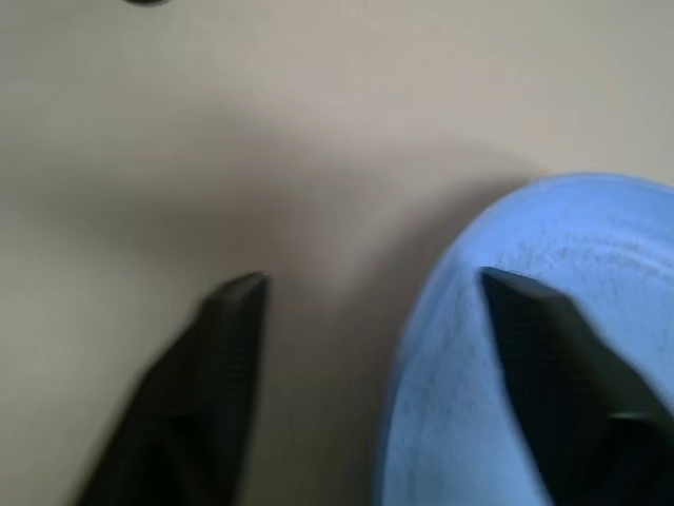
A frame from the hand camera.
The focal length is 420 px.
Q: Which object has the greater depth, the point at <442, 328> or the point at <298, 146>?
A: the point at <298, 146>
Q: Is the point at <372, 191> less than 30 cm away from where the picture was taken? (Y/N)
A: Y
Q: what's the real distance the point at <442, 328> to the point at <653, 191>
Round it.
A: approximately 11 cm
